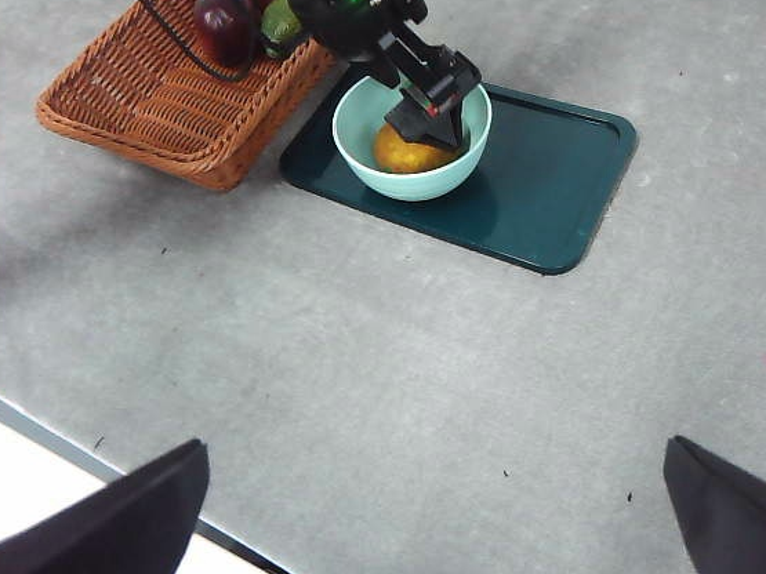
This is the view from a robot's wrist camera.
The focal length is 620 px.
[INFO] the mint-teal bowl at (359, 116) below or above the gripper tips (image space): above
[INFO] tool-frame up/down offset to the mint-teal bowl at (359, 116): 4 centimetres up
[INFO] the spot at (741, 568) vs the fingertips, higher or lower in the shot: lower
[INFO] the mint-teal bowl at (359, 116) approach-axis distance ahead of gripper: 40 centimetres
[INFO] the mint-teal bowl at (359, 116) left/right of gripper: left
